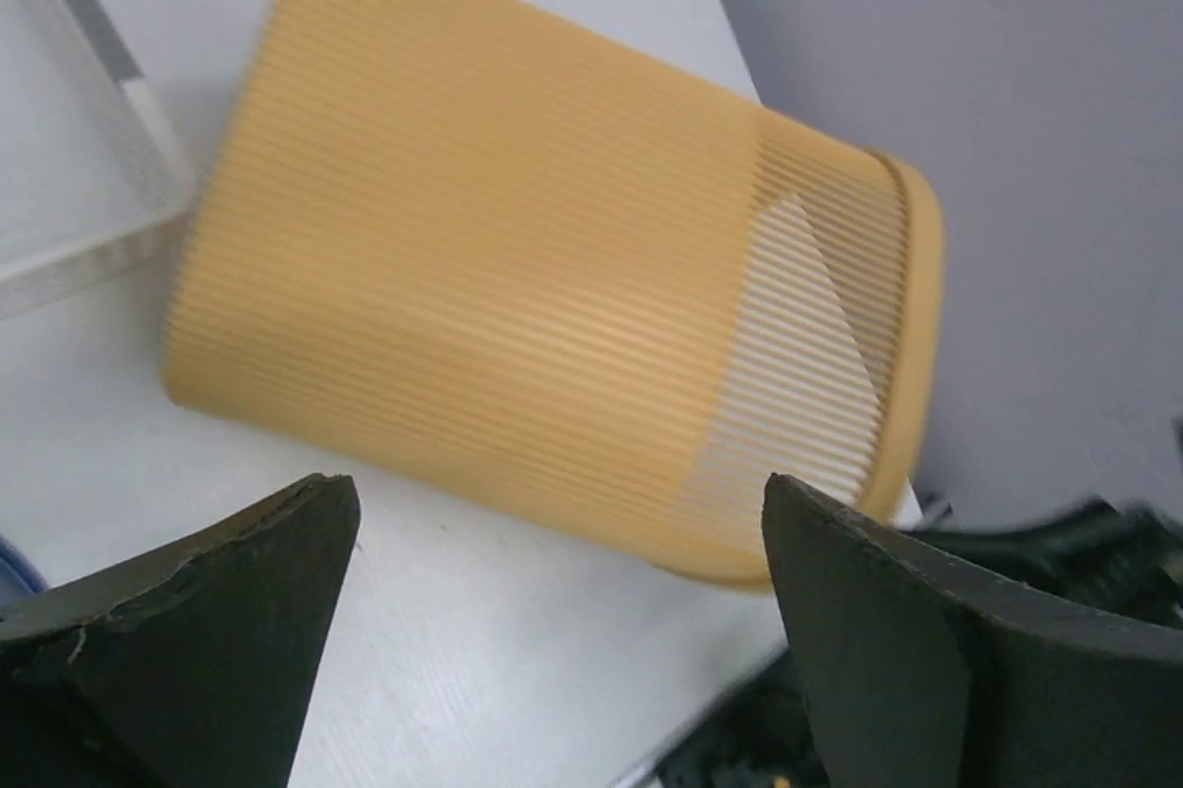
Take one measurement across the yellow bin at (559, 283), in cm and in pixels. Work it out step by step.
Actual size: about 28.6 cm
Edges: (223, 159), (925, 398)
Size in pixels = sqrt((925 - 223)^2 + (398 - 159)^2) = 742 px
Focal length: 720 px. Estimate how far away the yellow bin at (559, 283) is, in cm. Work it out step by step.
Depth = focal length * actual size / size in pixels = 720 * 28.6 / 742 = 27.8 cm
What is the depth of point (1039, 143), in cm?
53.2
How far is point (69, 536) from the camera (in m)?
0.367
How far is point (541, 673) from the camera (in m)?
0.480
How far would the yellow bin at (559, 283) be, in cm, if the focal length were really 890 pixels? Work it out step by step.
Depth = focal length * actual size / size in pixels = 890 * 28.6 / 742 = 34.3 cm
